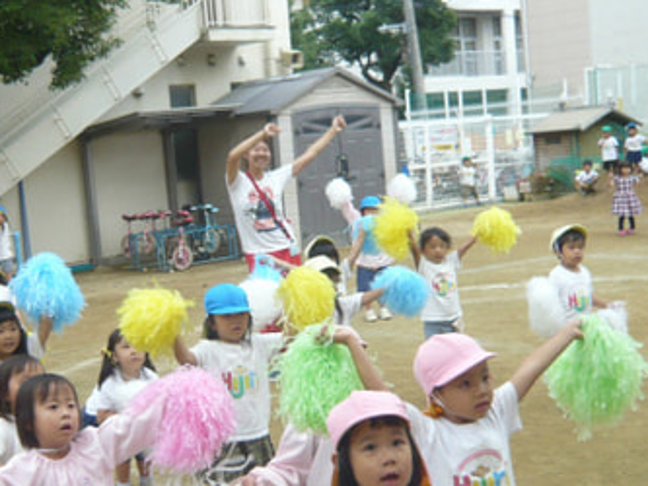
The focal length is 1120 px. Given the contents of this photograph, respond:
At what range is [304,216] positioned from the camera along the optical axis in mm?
23340

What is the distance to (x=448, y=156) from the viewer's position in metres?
31.0

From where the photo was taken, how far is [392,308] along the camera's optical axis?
6.62 meters

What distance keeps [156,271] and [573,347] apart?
684 inches

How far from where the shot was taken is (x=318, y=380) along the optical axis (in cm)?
363

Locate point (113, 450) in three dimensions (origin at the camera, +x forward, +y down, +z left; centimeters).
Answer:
(375, 71, 72)

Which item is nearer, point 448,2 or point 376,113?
point 376,113

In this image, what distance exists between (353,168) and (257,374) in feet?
61.8

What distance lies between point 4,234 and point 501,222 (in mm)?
11195

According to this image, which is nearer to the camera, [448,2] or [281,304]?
[281,304]

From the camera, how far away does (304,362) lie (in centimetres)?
368

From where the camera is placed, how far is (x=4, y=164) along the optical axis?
64.1 feet

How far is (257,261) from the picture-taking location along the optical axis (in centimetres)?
703

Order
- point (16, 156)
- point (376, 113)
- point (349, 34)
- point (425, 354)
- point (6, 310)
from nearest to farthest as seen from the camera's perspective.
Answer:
point (425, 354) < point (6, 310) < point (16, 156) < point (376, 113) < point (349, 34)

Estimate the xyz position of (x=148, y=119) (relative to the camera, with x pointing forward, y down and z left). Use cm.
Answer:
(2138, -237, 336)

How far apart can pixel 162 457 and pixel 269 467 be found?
1.45 feet

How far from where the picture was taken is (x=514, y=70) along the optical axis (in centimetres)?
5224

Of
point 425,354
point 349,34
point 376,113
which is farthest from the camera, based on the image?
point 349,34

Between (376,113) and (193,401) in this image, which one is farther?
(376,113)

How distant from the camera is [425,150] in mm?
29597

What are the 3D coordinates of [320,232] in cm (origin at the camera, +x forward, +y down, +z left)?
(2349, -22, 10)

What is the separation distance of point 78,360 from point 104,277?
926 cm

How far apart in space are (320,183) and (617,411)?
19.8m
